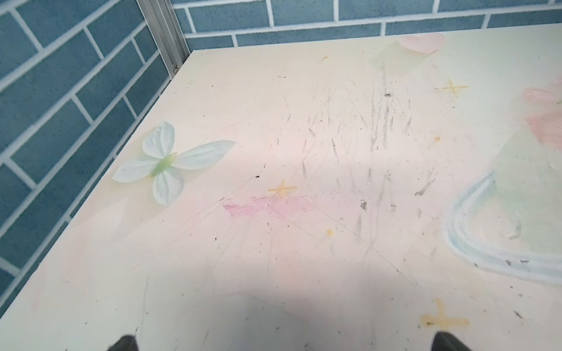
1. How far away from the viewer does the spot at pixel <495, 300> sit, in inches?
6.3
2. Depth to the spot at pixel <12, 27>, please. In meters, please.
0.264
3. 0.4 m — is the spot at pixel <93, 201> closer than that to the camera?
Yes.
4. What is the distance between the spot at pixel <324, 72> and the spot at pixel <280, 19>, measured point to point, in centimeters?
13.2
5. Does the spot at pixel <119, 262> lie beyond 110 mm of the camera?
Yes.
